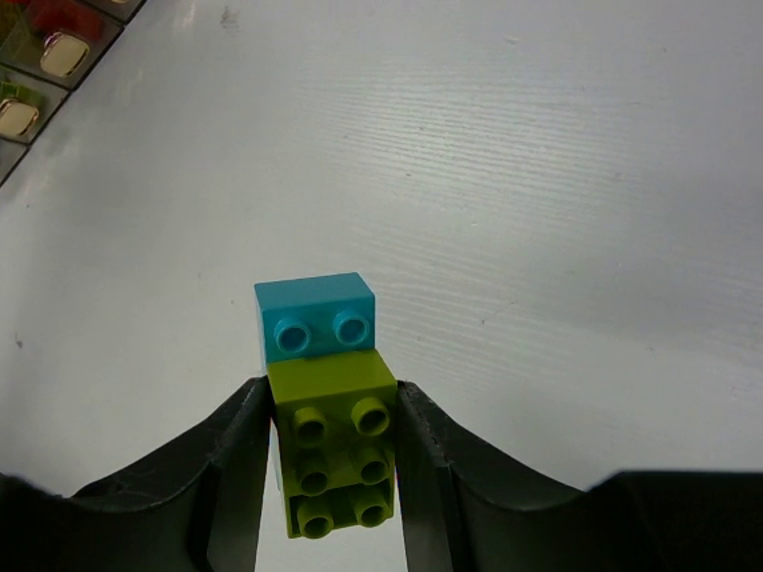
<question>How far away does the cyan lego near (x=316, y=319) sit from the point where this was shot?
A. 5.6 inches
B. 22.5 inches
C. 14.1 inches
D. 8.8 inches</question>
<answer>A</answer>
<question>How far away does the lime lego near (x=336, y=455) sit from the point where this was shot?
A. 26.4 inches
B. 5.4 inches
C. 15.6 inches
D. 9.2 inches</question>
<answer>B</answer>
<question>Would you mind estimating how wide the cyan lego near (x=316, y=319) is?
A. 0.6 inches
B. 4.0 inches
C. 2.2 inches
D. 1.2 inches</question>
<answer>D</answer>
